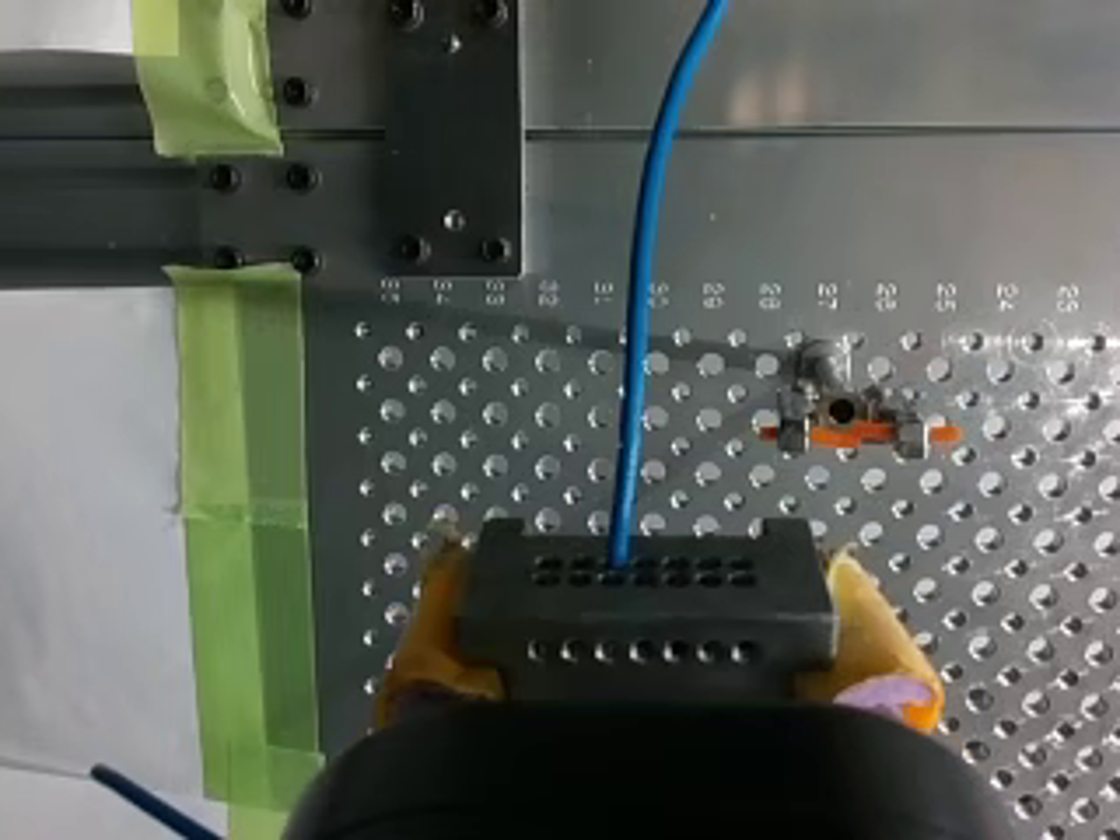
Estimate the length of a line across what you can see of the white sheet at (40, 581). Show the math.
True size ≈ 19.4 cm
Edge pixels: (40, 292), (40, 757)
Size in the image = 757 - 292 = 465 px
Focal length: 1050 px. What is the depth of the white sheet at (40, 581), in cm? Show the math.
Depth = focal length · true size / size in the image = 1050 · 19.4 / 465 = 43.8 cm
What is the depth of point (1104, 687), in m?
0.379
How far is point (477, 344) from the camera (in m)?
0.388
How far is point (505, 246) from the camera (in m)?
0.373
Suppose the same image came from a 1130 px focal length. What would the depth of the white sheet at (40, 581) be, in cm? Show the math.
Depth = focal length · true size / size in the image = 1130 · 19.4 / 465 = 47.1 cm
